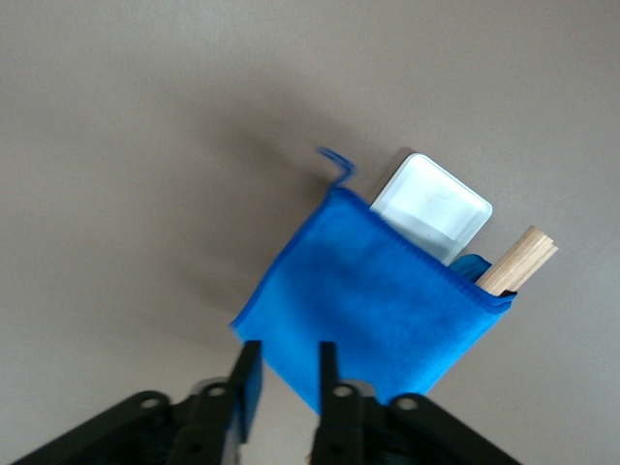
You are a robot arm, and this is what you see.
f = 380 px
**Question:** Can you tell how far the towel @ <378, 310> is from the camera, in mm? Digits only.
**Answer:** 260

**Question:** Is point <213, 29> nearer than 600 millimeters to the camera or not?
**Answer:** yes

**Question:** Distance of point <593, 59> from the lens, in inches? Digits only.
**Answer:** 12.8

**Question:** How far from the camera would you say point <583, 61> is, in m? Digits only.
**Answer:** 0.324

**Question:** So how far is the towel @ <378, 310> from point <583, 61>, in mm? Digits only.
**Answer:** 286

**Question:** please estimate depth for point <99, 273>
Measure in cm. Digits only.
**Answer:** 32.5

